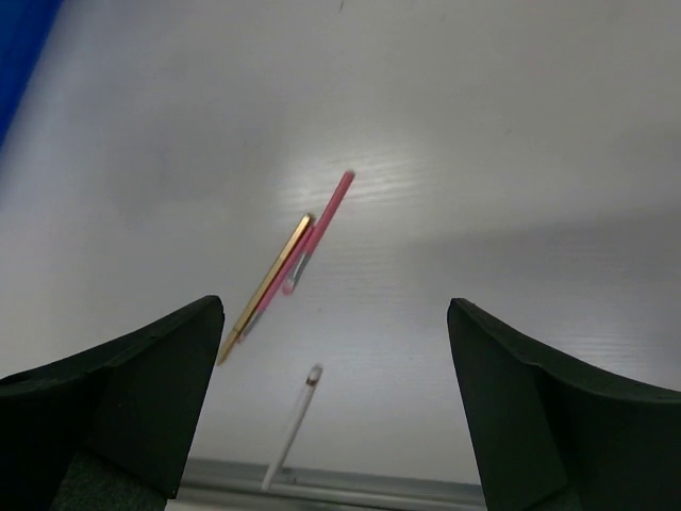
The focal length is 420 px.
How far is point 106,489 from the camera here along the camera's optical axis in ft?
0.270

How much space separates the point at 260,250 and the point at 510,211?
18.2 centimetres

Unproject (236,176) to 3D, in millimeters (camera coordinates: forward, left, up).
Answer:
(317, 86, 58)

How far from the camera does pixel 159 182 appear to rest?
0.340 m

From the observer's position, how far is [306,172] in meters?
0.299

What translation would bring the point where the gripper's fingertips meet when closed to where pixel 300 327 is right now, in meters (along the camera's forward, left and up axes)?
(0.174, 0.032, -0.039)

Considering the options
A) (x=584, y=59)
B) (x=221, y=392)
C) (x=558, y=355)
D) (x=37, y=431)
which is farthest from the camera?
(x=221, y=392)

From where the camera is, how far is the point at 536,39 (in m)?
0.240

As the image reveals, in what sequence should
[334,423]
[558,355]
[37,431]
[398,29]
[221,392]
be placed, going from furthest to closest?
[221,392] > [334,423] > [398,29] > [558,355] > [37,431]

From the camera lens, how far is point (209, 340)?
137 mm

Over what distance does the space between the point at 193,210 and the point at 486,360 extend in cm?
28.6

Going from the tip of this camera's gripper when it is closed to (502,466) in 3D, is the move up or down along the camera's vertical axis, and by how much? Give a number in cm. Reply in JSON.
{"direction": "down", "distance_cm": 3.0}

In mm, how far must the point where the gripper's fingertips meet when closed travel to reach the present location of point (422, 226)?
146

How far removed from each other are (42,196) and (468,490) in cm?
44.5

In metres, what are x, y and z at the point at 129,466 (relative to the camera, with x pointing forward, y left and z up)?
(0.089, 0.048, -0.046)

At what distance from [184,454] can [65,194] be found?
35.0 centimetres

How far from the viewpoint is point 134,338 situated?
3.98 inches

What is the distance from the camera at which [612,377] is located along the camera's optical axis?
77 mm

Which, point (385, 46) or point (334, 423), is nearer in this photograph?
point (385, 46)

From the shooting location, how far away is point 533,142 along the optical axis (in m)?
0.250

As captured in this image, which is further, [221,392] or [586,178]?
[221,392]

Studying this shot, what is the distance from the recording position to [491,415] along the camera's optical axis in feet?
0.336

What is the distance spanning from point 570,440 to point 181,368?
0.095 m

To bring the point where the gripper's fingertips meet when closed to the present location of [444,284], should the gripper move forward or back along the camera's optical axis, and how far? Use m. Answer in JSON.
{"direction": "forward", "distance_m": 0.133}

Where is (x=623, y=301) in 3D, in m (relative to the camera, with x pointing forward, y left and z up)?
(0.249, -0.165, -0.030)

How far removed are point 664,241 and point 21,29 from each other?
48.4 cm

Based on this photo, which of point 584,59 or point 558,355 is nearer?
point 558,355
